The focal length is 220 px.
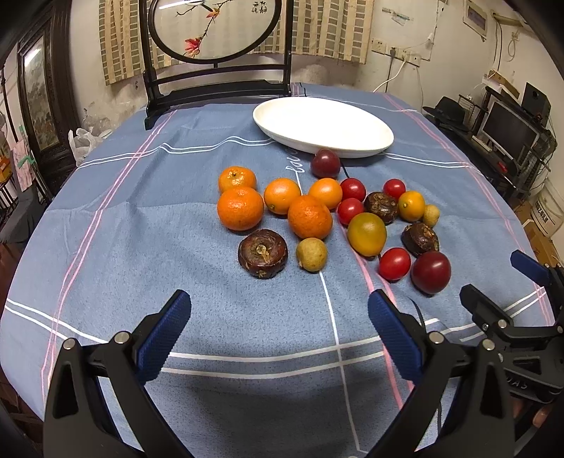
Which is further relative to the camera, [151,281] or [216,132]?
[216,132]

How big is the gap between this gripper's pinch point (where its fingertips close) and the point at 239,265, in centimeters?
6.8

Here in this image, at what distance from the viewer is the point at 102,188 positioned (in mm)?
256

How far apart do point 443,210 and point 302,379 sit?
0.285 meters

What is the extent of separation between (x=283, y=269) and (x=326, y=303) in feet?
0.155

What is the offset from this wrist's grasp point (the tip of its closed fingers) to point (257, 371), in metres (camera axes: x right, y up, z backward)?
(-0.015, -0.065, -0.001)

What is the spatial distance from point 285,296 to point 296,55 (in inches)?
47.23

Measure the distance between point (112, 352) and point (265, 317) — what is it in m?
0.120

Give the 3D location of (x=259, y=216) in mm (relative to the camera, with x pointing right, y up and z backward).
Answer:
(-18, 14, -204)

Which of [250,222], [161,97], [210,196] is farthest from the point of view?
[161,97]

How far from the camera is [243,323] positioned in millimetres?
154

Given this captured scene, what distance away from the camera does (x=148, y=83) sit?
0.358m

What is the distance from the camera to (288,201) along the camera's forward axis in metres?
0.210

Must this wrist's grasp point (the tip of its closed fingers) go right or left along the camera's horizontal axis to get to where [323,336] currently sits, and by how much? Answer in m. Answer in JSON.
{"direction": "right", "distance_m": 0.034}

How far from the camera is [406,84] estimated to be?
0.913 metres

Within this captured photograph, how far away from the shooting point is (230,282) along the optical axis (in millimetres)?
177

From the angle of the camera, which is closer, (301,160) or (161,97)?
(301,160)

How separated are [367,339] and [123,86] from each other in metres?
1.544

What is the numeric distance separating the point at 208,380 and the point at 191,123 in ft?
1.459

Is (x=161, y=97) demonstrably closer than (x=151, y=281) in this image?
No

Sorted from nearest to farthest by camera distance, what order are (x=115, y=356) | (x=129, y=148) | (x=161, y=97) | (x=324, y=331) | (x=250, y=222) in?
1. (x=115, y=356)
2. (x=324, y=331)
3. (x=250, y=222)
4. (x=129, y=148)
5. (x=161, y=97)

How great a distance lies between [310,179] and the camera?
269 mm

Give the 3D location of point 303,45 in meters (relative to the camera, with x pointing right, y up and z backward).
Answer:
(0.120, 0.911, -0.765)

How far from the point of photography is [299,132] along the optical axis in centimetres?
34.9

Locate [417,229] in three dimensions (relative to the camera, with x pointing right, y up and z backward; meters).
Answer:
(0.145, 0.002, -0.194)

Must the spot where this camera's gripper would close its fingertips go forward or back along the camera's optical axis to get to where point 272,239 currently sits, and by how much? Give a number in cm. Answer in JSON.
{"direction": "forward", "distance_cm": 5.2}

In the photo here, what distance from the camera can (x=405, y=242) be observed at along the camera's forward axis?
20.2 cm
